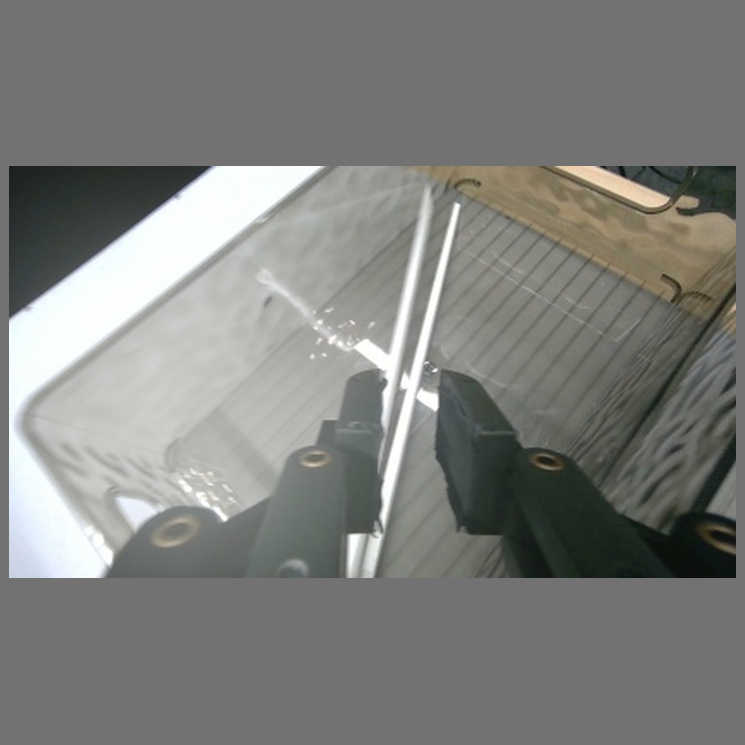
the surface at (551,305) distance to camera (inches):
8.0
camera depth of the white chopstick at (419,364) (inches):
7.8
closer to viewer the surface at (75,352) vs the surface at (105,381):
surface at (105,381)
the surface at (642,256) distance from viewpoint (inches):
7.9
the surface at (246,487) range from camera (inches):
7.3
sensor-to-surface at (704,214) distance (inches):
6.7
